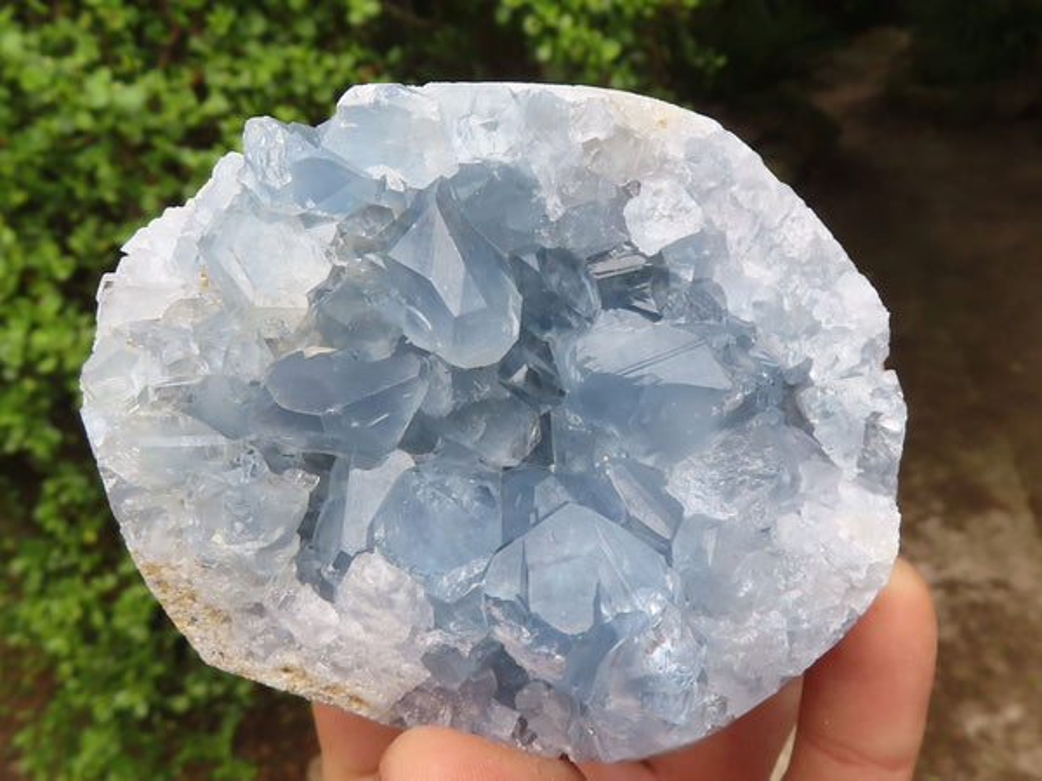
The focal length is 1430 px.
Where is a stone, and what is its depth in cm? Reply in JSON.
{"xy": [499, 417], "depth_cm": 17.3}
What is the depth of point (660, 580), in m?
0.168
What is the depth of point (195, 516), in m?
0.174
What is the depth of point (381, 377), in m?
0.168
